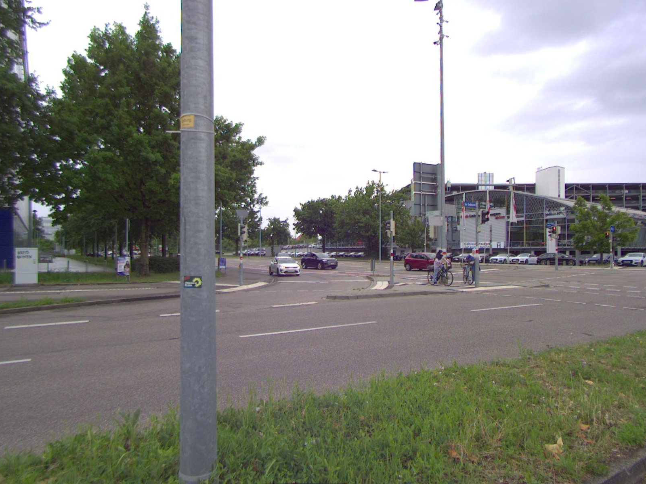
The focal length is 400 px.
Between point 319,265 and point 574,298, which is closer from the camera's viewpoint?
point 574,298

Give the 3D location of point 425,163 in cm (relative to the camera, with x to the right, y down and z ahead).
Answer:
(568, -417, 2240)

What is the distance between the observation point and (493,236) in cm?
6792

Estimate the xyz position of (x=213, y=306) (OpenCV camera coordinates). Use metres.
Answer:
(-2.90, 1.63, 10.39)

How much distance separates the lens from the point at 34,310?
32.5ft

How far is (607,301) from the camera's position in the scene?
11779 millimetres

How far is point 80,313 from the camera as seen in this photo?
930 centimetres

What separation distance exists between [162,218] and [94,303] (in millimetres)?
14154

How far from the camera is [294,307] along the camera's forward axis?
1025cm

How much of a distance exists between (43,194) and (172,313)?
1680 cm

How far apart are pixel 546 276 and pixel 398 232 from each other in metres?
36.1

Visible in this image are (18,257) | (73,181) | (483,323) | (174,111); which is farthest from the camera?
(73,181)

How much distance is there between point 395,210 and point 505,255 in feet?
69.2

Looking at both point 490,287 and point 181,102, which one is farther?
point 490,287

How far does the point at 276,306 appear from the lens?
10537 mm

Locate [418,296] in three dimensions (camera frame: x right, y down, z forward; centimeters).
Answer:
(296, 162, 1243)

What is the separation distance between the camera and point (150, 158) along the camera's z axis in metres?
20.9

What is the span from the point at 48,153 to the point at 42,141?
9.14ft

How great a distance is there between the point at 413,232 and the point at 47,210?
155 ft

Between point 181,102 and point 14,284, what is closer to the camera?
point 181,102

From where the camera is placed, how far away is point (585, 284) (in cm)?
1765

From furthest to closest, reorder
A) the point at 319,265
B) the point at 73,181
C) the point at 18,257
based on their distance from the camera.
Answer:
the point at 319,265 > the point at 73,181 > the point at 18,257

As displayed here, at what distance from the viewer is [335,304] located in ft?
35.3
